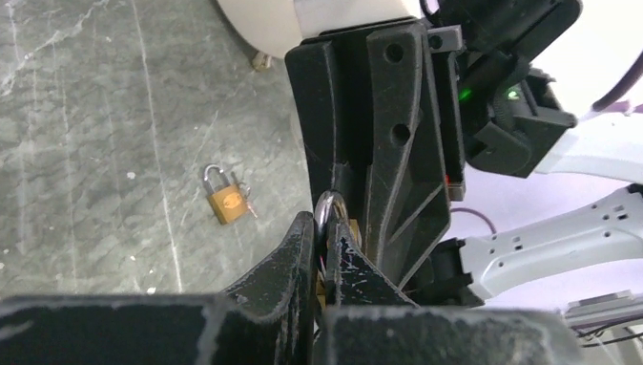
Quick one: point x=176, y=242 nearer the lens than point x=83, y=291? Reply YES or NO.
NO.
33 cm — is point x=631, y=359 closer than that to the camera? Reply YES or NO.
NO.
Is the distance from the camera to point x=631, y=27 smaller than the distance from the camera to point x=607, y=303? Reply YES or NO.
YES.
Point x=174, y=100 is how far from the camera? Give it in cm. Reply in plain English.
The distance from the camera to point x=174, y=100 comes out to 41 cm.
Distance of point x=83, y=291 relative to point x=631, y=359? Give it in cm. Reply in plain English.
The distance separating point x=631, y=359 and point x=83, y=291 is roughly 88 cm.
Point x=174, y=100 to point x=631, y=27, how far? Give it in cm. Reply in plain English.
As the crow flies, point x=174, y=100 to point x=631, y=27 is 65 cm.
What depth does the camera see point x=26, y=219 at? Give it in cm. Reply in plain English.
The camera is separated from point x=26, y=219 by 27 cm.
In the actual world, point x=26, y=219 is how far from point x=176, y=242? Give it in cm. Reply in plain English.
From point x=26, y=219 to point x=176, y=242 it is 11 cm.
